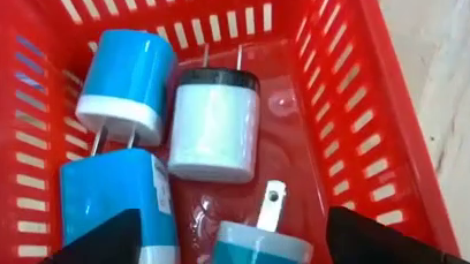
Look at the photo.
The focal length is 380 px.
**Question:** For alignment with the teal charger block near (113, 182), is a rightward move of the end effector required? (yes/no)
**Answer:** no

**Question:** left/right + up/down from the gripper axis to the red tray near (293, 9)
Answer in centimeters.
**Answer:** 2.2 cm right / 6.0 cm up

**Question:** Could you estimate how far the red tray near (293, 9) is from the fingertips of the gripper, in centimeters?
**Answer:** 8.8 cm

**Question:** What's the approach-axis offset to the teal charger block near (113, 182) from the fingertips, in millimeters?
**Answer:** 14 mm

